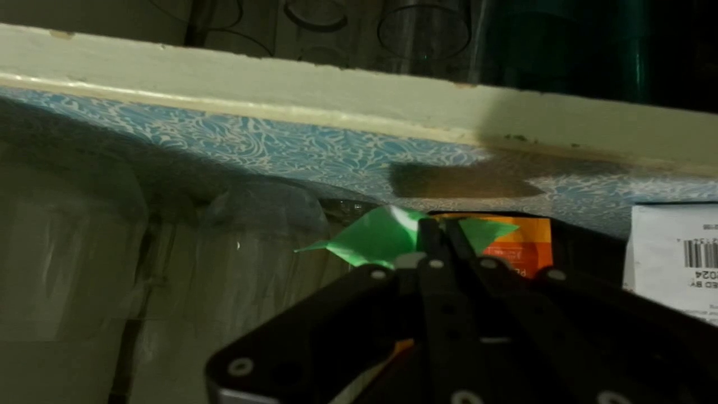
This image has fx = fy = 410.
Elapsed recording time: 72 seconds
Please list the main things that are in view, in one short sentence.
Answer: The photo shows a black gripper, a green item, an orange packet, a white package with a barcode, clear containers and a shelf with a blue patterned surface.
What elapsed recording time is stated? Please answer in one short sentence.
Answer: The stated elapsed recording time is 72 seconds.
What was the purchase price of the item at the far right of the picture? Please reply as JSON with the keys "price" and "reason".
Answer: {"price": null, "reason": "The price cannot be determined from the photo."}
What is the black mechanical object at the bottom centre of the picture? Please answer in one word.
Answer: Gripper
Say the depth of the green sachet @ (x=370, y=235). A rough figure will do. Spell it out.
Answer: eighteen centimetres
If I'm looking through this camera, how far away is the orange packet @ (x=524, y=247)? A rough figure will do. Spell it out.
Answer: twenty-nine centimetres
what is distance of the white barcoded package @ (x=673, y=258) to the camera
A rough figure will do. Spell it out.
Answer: twenty-one centimetres
